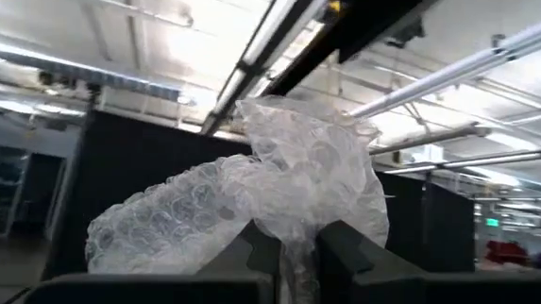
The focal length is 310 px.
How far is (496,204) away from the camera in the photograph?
150.97 inches

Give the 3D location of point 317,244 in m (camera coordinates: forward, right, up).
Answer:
(0.078, 0.012, -0.024)

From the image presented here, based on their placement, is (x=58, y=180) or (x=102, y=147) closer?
(x=102, y=147)

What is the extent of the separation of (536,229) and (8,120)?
23.959ft

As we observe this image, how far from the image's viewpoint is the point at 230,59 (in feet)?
10.789

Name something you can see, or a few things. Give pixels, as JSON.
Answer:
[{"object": "bubble wrap", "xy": [297, 256]}]

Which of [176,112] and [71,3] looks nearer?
[71,3]

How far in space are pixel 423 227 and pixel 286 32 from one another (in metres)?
1.051

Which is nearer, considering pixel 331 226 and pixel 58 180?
pixel 331 226

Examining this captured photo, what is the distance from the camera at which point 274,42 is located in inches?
60.53

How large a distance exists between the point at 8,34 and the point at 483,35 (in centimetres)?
467.6

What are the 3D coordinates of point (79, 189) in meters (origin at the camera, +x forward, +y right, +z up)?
(1.008, -0.642, -0.126)

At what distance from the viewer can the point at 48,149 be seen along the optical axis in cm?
443.5

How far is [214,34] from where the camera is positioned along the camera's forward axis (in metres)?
2.944

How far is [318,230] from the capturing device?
0.263 ft

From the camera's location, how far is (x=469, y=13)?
2.104 m

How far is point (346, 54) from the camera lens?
1.528ft

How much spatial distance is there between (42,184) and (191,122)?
8.048 feet
